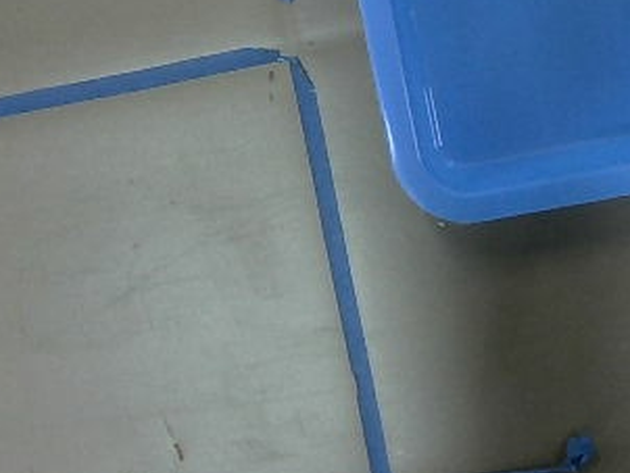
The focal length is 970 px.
pixel column 180, row 84 camera range	48.9 centimetres
pixel column 505, row 84 camera distance	46.8 centimetres
pixel column 322, row 190 to pixel column 74, row 34 dist	14.7 centimetres
depth to pixel column 520, row 148	47.3 centimetres
